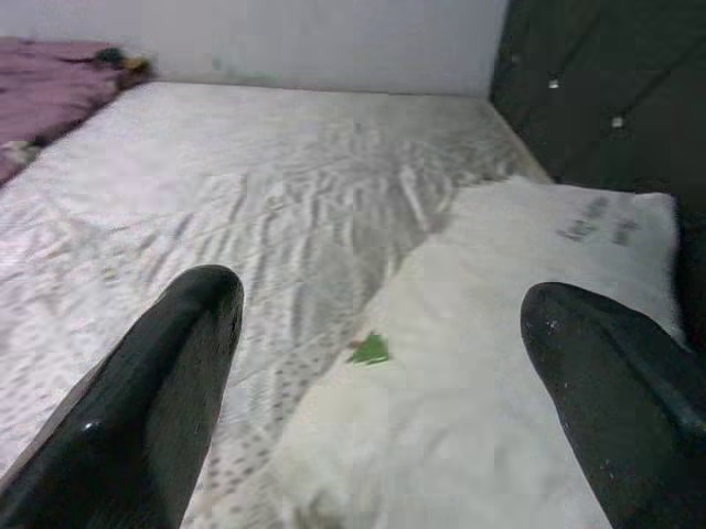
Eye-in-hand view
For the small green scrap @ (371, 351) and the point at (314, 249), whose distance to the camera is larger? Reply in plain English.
The point at (314, 249) is the more distant one.
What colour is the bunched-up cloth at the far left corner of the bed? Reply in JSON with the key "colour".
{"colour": "purple"}
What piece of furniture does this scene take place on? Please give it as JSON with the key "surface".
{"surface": "bed"}
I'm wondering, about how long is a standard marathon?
About 42.2 kilometres
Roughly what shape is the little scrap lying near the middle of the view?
Roughly triangular
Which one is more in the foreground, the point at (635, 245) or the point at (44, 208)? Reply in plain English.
The point at (635, 245) is in front.
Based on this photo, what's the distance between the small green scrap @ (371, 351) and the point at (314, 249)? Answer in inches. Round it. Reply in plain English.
Around 14 inches.
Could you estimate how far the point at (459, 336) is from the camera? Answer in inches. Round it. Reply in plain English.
Around 15 inches.
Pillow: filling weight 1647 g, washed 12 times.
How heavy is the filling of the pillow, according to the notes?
1647 g
